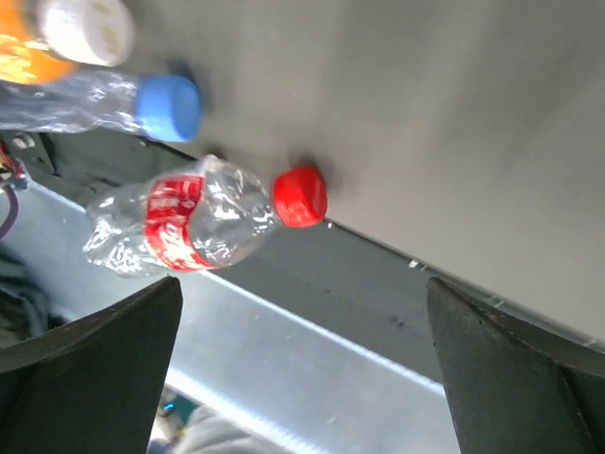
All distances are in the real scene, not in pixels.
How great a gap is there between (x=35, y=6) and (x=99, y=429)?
0.167m

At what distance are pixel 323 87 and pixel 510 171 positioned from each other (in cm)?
8.8

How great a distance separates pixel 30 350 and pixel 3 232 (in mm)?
344

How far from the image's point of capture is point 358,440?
0.481m

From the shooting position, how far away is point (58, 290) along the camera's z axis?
1.948 feet

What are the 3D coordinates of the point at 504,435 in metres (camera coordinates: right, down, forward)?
(0.045, 0.046, 0.089)

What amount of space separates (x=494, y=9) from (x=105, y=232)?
232 millimetres

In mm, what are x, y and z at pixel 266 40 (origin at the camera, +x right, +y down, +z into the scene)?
(-16, -81, 177)

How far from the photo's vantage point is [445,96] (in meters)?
0.159

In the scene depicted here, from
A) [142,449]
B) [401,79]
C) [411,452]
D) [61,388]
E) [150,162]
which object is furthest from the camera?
[411,452]

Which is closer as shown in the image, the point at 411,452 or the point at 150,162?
the point at 150,162

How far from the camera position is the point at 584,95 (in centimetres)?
13.7

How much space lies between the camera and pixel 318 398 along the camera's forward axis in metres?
0.436

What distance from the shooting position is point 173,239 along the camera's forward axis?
22.0cm

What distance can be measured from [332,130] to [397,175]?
3.8cm

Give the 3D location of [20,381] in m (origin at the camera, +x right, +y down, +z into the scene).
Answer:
(-0.046, 0.025, 0.067)

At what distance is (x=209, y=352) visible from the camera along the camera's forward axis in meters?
0.491

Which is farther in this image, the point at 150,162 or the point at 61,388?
the point at 150,162

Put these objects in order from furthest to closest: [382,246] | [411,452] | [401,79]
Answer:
[411,452], [382,246], [401,79]

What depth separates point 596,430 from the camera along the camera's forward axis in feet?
0.196

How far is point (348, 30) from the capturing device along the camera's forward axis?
158 millimetres

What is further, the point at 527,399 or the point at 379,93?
the point at 379,93

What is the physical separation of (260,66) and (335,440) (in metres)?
0.483
